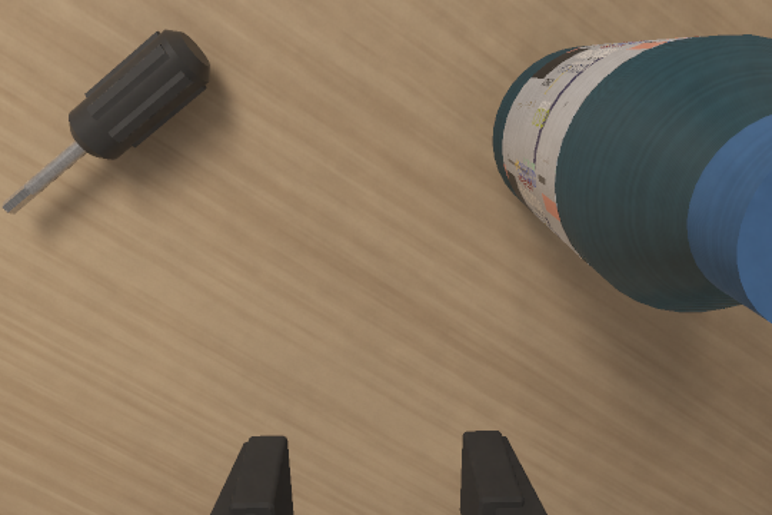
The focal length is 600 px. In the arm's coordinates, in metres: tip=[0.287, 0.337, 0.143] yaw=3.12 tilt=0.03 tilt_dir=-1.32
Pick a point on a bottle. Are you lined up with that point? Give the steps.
Bottle: at (682, 170)
Spot straight below the gripper: (374, 276)
Error right in the picture ≈ 0.048 m
Error up in the picture ≈ 0.049 m
Picture right, in the arm's axes = (cos(yaw), sin(yaw)) = (cos(3.12), sin(3.12)) = (-1.000, 0.022)
Picture up, in the arm's axes = (-sin(yaw), cos(yaw)) = (-0.022, -1.000)
Move = error right · picture right + error up · picture up = 0.048 · (-1.000, 0.022) + 0.049 · (-0.022, -1.000) = (-0.049, -0.048) m
Goal = tip + move = (0.287, 0.337) + (-0.049, -0.048) = (0.238, 0.289) m
Distance to move = √((-0.049)² + (-0.048)²) = 0.069 m
Lined up (within 0.02 m)? 0.069 ≥ 0.02, so no
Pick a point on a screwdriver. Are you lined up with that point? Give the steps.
Screwdriver: at (126, 106)
Spot straight below the gripper: (374, 276)
Error right in the picture ≈ -0.066 m
Error up in the picture ≈ 0.056 m
Picture right, in the arm's axes = (cos(yaw), sin(yaw)) = (cos(3.12), sin(3.12)) = (-1.000, 0.022)
Picture up, in the arm's axes = (-sin(yaw), cos(yaw)) = (-0.022, -1.000)
Move = error right · picture right + error up · picture up = -0.066 · (-1.000, 0.022) + 0.056 · (-0.022, -1.000) = (0.065, -0.057) m
Goal = tip + move = (0.287, 0.337) + (0.065, -0.057) = (0.352, 0.280) m
Distance to move = √(0.065² + (-0.057)²) = 0.086 m
Lined up (within 0.02 m)? 0.086 ≥ 0.02, so no
